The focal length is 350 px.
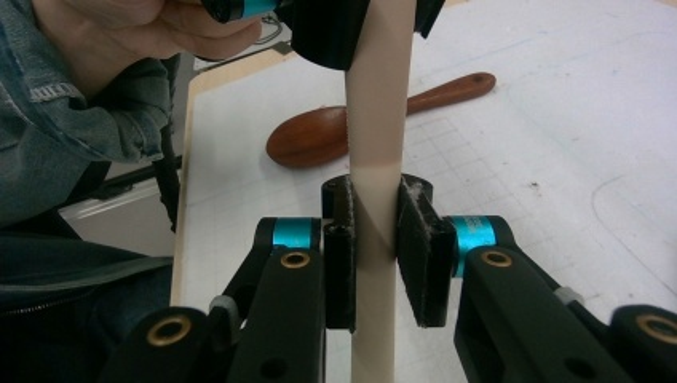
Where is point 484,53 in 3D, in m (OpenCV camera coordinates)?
(0.152, -0.143, 0.360)

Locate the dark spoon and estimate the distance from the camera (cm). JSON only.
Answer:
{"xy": [320, 139], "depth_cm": 30.8}

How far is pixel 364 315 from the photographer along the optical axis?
9.9cm

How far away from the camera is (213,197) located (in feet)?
0.995

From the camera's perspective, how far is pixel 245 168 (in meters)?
0.320

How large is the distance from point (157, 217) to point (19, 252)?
1.065 metres

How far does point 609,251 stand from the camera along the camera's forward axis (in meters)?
0.197

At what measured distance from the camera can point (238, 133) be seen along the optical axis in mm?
361

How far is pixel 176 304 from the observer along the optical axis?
23.9 cm

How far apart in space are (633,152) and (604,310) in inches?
4.96

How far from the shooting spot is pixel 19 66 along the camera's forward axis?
0.587 ft

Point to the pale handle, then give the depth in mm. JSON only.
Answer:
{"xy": [376, 144], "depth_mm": 80}

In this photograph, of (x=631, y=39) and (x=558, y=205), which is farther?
(x=631, y=39)

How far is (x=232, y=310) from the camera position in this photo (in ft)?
0.210

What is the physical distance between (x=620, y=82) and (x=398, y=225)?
312 millimetres

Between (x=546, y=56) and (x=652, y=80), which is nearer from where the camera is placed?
(x=652, y=80)

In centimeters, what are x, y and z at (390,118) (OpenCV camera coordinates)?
(1.1, -1.6, 7.7)

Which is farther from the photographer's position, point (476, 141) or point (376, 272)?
point (476, 141)

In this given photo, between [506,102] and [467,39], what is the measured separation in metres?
0.127
